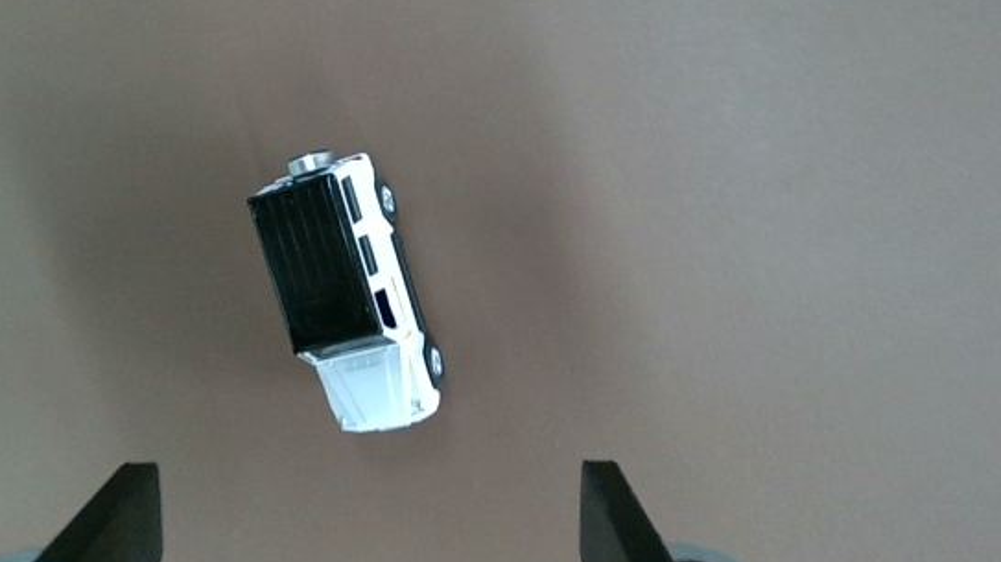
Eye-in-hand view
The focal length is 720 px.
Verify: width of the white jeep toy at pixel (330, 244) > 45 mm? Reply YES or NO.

YES

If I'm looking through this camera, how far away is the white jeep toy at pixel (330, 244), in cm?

About 30.1 cm from the camera.

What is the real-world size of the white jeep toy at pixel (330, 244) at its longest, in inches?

5.1 in, roughly.

